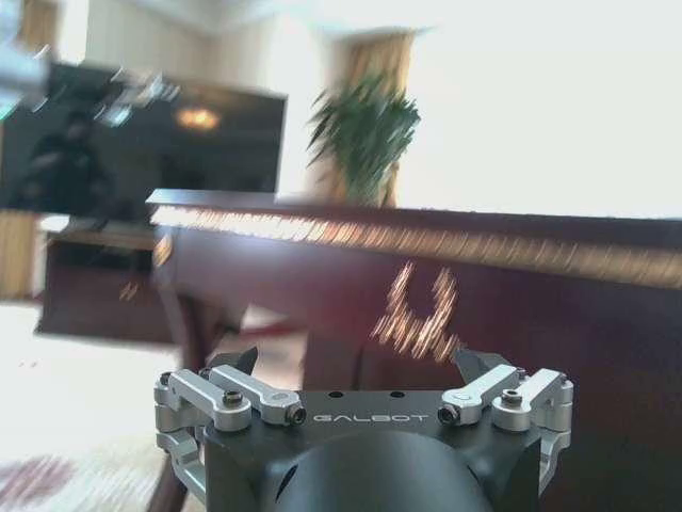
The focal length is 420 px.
Question: Tell me the distance between the camera and pixel [88, 381]. (Unit: meters)
Answer: 1.85

Question: Next, the distance between pixel [272, 373] and pixel [263, 170]. (Unit: meters)
Answer: 1.22

Question: I need to know: is pixel [263, 170] nearer the camera than pixel [272, 373] is?
Answer: No

Question: So how far is pixel [97, 281] from pixel [74, 336] (meters)?
Answer: 0.35

